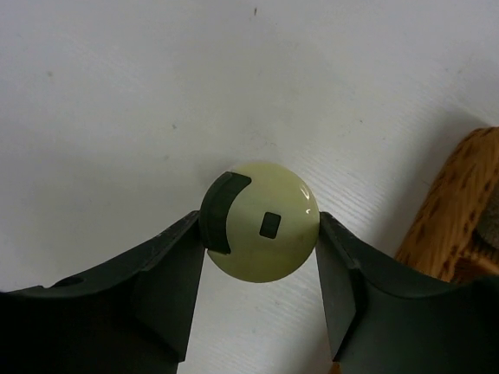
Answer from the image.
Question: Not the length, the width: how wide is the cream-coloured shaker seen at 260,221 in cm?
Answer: 4.7 cm

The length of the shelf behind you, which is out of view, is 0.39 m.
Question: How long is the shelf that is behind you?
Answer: The shelf behind me is 0.39 m long.

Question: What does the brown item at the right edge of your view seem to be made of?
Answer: It seems to be made of woven wicker or a similar fibre.

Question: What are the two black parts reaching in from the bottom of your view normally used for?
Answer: They are gripper fingers, normally used for grasping and holding objects.

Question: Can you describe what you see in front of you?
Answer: Two black gripper fingers are on either side of a round, cream-coloured object with dark markings, above a pale surface with a brown woven basket at the right.

